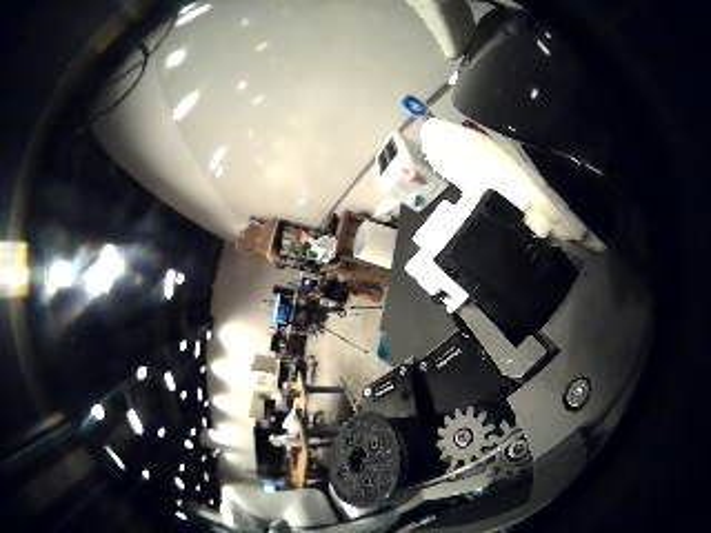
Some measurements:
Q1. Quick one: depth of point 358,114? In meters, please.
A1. 0.56 meters

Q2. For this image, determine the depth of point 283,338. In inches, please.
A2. 191 inches

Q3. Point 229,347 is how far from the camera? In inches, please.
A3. 167 inches

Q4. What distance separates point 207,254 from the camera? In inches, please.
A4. 163 inches

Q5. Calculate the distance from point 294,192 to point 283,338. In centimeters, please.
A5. 494 centimeters

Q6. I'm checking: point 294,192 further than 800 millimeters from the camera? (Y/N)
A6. Y

